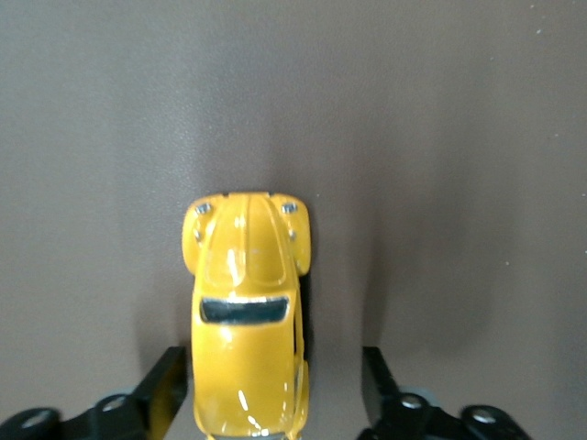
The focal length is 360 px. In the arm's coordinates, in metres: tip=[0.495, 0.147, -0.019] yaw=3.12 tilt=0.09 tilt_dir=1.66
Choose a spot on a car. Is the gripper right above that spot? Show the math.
Car: pixel (247, 312)
Spot straight below the gripper: (274, 358)
Offset right in the image ~ -0.006 m
Offset up in the image ~ 0.040 m
Image right, in the arm's axes = (cos(yaw), sin(yaw)) = (cos(3.12), sin(3.12)) = (-1.000, 0.022)
Image up, in the arm's axes = (-sin(yaw), cos(yaw)) = (-0.022, -1.000)
Move = offset right * image right + offset up * image up = -0.006 * (-1.000, 0.022) + 0.040 * (-0.022, -1.000) = (0.005, -0.040) m
Goal = tip + move = (0.495, 0.147) + (0.005, -0.040) = (0.500, 0.107) m
Length of the move = sqrt(0.005**2 + (-0.040)**2) = 0.040 m
Lined up (within 0.02 m)? 0.040 >= 0.02, so no
